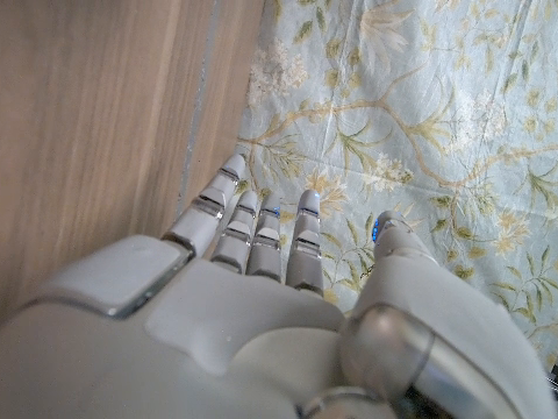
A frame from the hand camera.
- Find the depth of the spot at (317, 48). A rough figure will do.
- 504 millimeters
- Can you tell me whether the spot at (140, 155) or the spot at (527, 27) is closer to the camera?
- The spot at (140, 155)
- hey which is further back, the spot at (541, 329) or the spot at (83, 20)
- The spot at (541, 329)
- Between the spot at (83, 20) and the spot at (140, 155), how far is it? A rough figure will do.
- 73 millimeters
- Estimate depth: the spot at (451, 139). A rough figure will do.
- 520 millimeters
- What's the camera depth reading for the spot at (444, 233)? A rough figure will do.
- 553 millimeters
